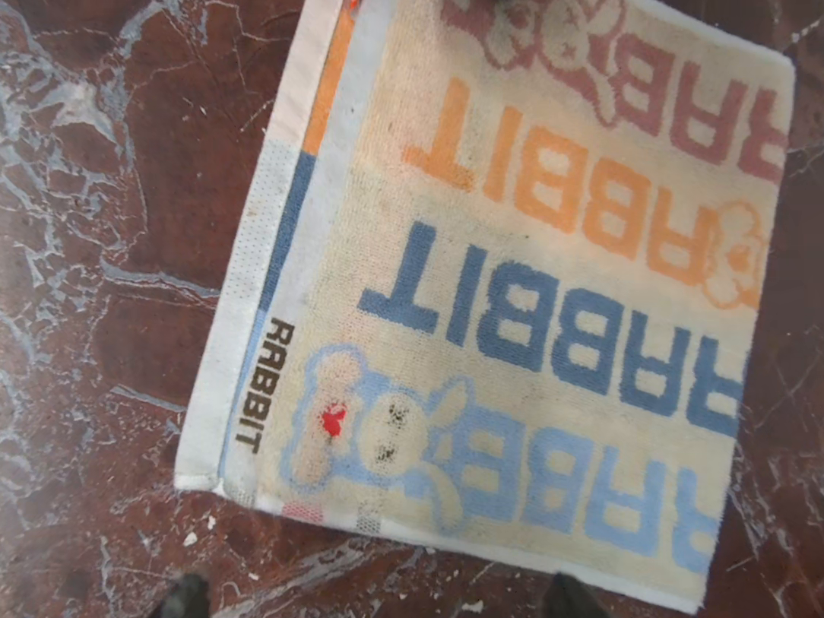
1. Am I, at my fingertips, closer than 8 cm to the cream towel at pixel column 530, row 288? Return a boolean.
False
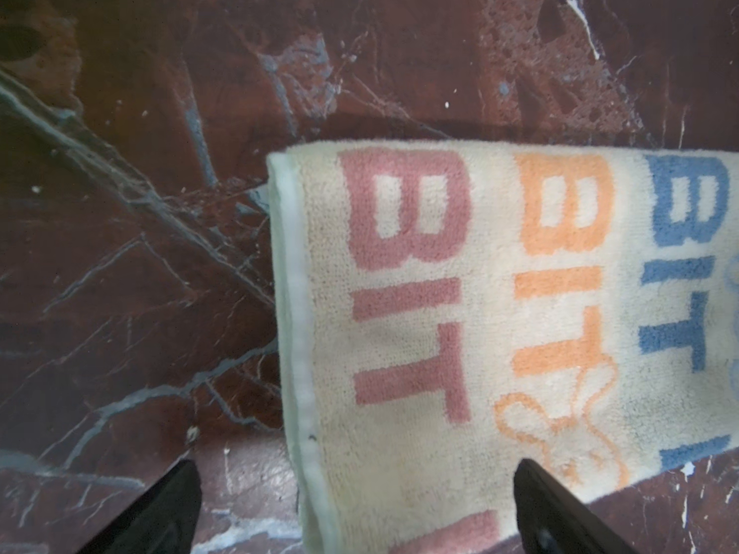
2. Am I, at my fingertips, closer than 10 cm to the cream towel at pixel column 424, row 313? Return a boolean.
True
